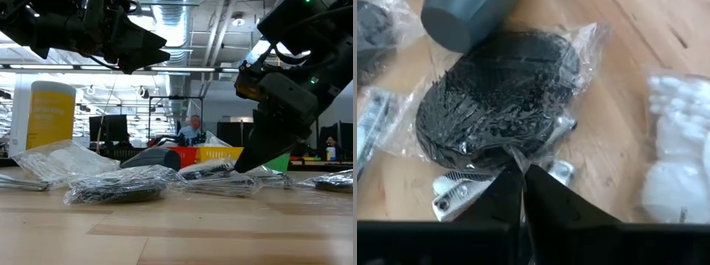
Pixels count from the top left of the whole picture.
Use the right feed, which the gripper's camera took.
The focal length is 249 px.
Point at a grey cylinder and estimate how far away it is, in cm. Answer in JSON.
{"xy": [464, 14], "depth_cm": 12.0}
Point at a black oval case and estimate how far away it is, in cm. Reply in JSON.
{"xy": [498, 98], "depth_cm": 12.1}
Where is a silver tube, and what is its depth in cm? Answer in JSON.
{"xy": [461, 190], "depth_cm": 12.2}
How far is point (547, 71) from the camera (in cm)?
12.6
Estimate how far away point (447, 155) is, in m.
0.12
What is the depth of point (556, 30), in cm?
15.2
